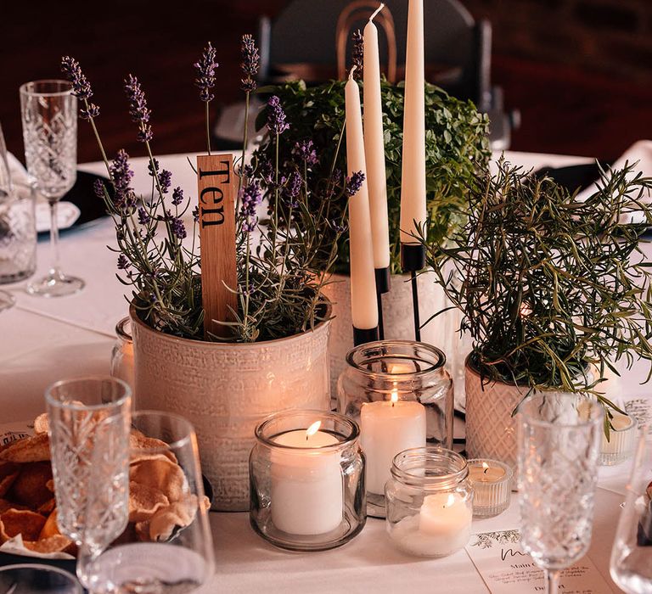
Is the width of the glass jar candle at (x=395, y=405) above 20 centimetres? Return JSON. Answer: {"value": false}
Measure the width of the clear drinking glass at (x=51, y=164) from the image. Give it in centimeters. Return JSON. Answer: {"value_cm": 6}
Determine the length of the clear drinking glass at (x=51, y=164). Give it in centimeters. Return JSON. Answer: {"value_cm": 24}
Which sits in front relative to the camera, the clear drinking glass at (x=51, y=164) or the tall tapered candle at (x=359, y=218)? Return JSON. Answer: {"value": "tall tapered candle"}
